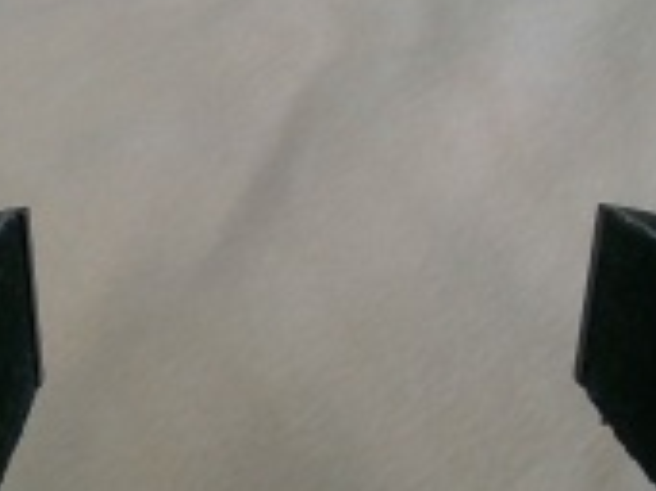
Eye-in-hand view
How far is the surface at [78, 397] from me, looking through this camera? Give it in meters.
Its depth is about 0.18 m.

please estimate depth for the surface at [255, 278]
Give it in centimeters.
Its depth is about 20 cm.

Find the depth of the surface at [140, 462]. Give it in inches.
Its depth is about 7 in.

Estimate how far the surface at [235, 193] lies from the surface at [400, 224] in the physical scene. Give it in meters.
They're about 0.04 m apart.

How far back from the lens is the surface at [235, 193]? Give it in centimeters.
Its depth is about 21 cm.

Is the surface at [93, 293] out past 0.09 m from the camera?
Yes.

